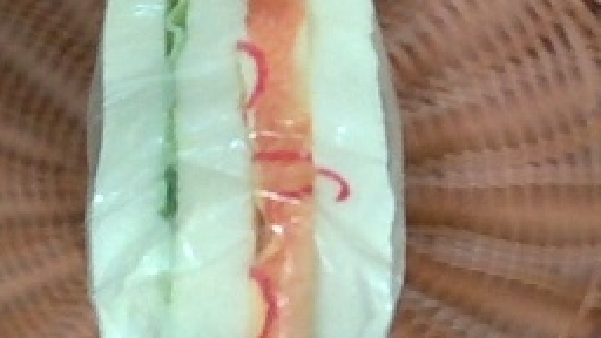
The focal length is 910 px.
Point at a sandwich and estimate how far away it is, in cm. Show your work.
Position in the image: (247, 233)
Edge pixels: (88, 244), (402, 244)
Span in pixels = 402 - 88 = 314 px
Physical span ~ 4.7 cm
Depth = focal length * physical span / span in pixels = 910 * 4.7 / 314 = 13.6 cm
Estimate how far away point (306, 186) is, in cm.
13.5
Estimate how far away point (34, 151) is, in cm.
26.2
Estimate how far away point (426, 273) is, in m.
0.252
